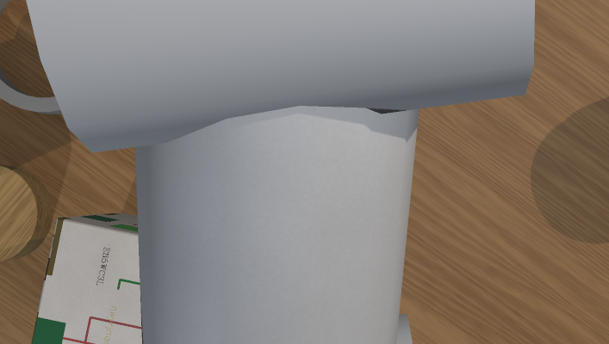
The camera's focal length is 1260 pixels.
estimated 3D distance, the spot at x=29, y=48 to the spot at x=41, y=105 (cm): 4.7
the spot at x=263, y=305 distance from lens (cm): 24.7
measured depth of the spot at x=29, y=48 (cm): 78.9
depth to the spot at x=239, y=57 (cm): 20.9
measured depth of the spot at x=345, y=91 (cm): 21.8
